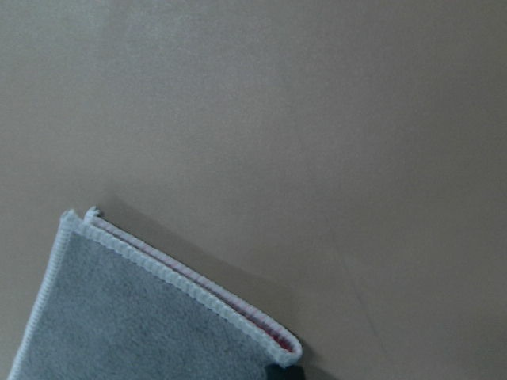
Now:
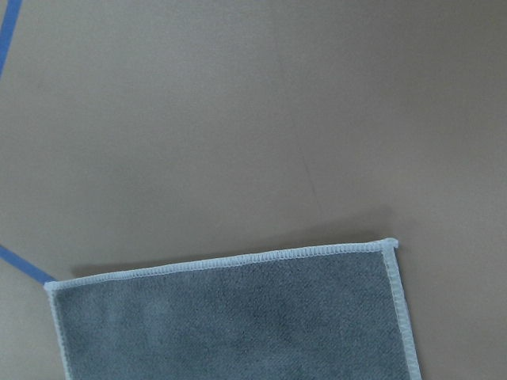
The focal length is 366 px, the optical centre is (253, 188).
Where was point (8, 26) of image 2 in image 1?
out of view
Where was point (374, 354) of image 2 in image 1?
out of view
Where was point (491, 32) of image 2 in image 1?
out of view
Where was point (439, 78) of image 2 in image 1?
out of view
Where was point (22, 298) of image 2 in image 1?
out of view
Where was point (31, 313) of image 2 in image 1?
out of view
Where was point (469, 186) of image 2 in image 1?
out of view
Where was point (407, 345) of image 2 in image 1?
out of view
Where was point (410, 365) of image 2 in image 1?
out of view
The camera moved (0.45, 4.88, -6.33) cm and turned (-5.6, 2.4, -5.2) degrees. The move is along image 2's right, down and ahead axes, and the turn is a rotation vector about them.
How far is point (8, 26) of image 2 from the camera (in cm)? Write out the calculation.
Match in image 1: out of view, so can't triangulate
Depth by eye ~ 25.3 cm
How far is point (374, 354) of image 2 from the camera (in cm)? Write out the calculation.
Match in image 1: out of view, so can't triangulate
Depth by eye ~ 22.8 cm
